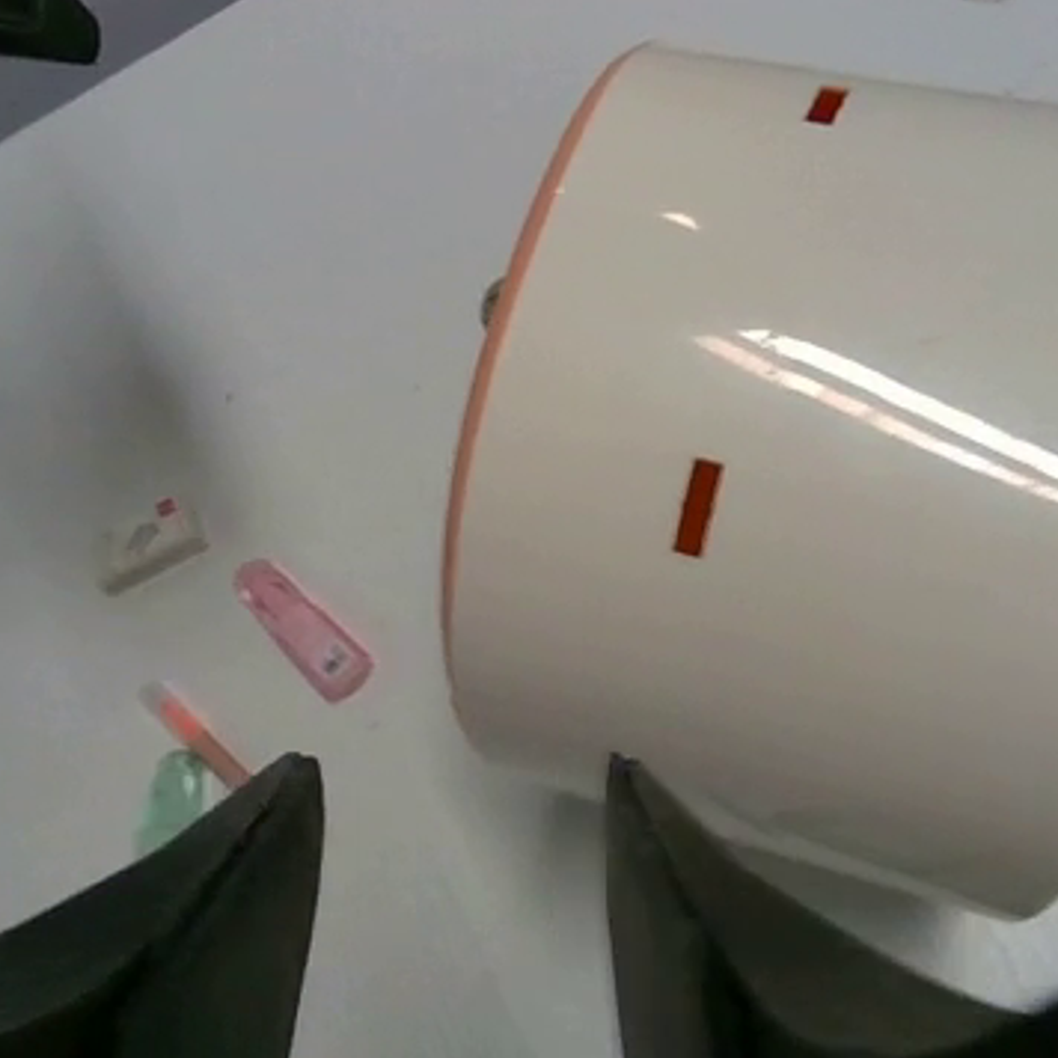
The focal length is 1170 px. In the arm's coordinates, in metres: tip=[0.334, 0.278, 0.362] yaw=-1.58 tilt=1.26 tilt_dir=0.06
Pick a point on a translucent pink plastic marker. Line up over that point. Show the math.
Translucent pink plastic marker: at (310, 634)
Spot straight below the gripper: (672, 991)
Error right in the image ≈ -0.160 m
Error up in the image ≈ 0.162 m
Image right, in the arm's axes = (cos(yaw), sin(yaw)) = (cos(-1.58), sin(-1.58)) = (-0.009, -1.000)
Image up, in the arm's axes = (-sin(yaw), cos(yaw)) = (1.000, -0.009)
Move = error right * image right + error up * image up = -0.160 * (-0.009, -1.000) + 0.162 * (1.000, -0.009) = (0.163, 0.159) m
New position = tip + move = (0.334, 0.278) + (0.163, 0.159) = (0.497, 0.437) m
Distance to move = sqrt(0.163^2 + 0.159^2) = 0.228 m
Lined up before moving (within 0.02 m)? 0.228 >= 0.02, so no
